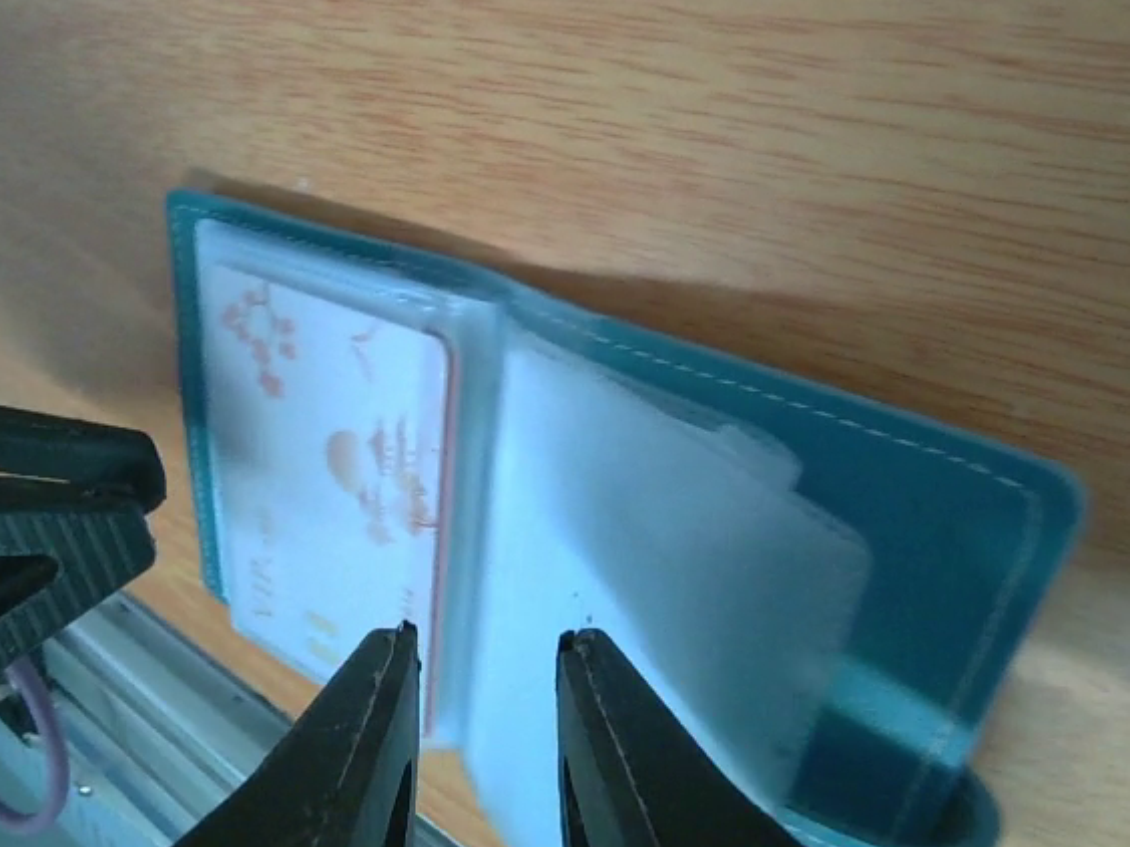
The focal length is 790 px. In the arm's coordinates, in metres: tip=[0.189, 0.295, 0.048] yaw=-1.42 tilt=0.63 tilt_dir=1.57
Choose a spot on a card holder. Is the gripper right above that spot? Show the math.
Card holder: pixel (958, 520)
Where the gripper would land: (607, 556)
Offset right in the image ≈ 0.042 m
Offset up in the image ≈ 0.019 m
Image right, in the arm's axes = (cos(yaw), sin(yaw)) = (cos(-1.42), sin(-1.42)) = (0.150, -0.989)
Image up, in the arm's axes = (-sin(yaw), cos(yaw)) = (0.989, 0.150)
Move = offset right × image right + offset up × image up = 0.042 × (0.150, -0.989) + 0.019 × (0.989, 0.150) = (0.025, -0.039) m
Goal = tip + move = (0.189, 0.295) + (0.025, -0.039) = (0.214, 0.256) m
Distance to move = √(0.025² + (-0.039)²) = 0.046 m
Lined up (within 0.02 m)? 0.046 ≥ 0.02, so no
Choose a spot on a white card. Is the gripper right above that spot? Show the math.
White card: pixel (324, 390)
Where the gripper would land: (607, 556)
Offset right in the image ≈ -0.054 m
Offset up in the image ≈ 0.016 m
Image right, in the arm's axes = (cos(yaw), sin(yaw)) = (cos(-1.42), sin(-1.42)) = (0.150, -0.989)
Image up, in the arm's axes = (-sin(yaw), cos(yaw)) = (0.989, 0.150)
Move = offset right × image right + offset up × image up = -0.054 × (0.150, -0.989) + 0.016 × (0.989, 0.150) = (0.008, 0.056) m
Goal = tip + move = (0.189, 0.295) + (0.008, 0.056) = (0.197, 0.351) m
Distance to move = √(0.008² + 0.056²) = 0.057 m
Lined up (within 0.02 m)? 0.057 ≥ 0.02, so no
